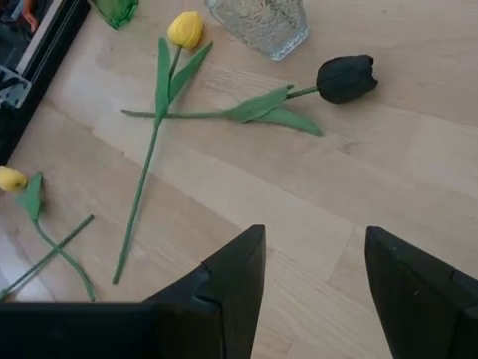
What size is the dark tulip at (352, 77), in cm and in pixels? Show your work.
Actual span ≈ 4.2 cm
Opposite edges: (316, 84), (372, 74)
Span in pixels = √((372 − 316)² + (84 − 74)²) = 57 px
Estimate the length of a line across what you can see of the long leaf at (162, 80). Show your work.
Actual span ≈ 9.2 cm
Opposite edges: (161, 120), (164, 40)
Span in pixels = √((164 − 161)² + (120 − 40)²) = 80 px
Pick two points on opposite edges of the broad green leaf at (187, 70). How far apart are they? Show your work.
Actual span ≈ 7.6 cm
Opposite edges: (169, 93), (211, 42)
Span in pixels = √((211 − 169)² + (93 − 42)²) = 66 px
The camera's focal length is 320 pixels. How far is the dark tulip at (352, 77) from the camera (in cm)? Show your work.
Depth = focal length × actual span ÷ span in pixels = 320 × 4.2 ÷ 57 = 23.6 cm
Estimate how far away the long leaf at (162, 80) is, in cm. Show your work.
Depth = focal length × actual span ÷ span in pixels = 320 × 9.2 ÷ 80 = 36.8 cm
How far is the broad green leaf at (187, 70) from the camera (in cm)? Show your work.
Depth = focal length × actual span ÷ span in pixels = 320 × 7.6 ÷ 66 = 36.8 cm
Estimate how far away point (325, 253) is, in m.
0.238
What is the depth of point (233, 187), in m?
0.297
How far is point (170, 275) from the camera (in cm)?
30.4
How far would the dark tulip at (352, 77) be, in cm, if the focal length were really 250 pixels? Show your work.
Depth = focal length × actual span ÷ span in pixels = 250 × 4.2 ÷ 57 = 18.4 cm
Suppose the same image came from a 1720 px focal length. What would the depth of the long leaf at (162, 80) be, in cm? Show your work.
Depth = focal length × actual span ÷ span in pixels = 1720 × 9.2 ÷ 80 = 197.8 cm
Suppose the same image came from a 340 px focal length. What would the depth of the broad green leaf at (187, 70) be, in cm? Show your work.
Depth = focal length × actual span ÷ span in pixels = 340 × 7.6 ÷ 66 = 39.2 cm
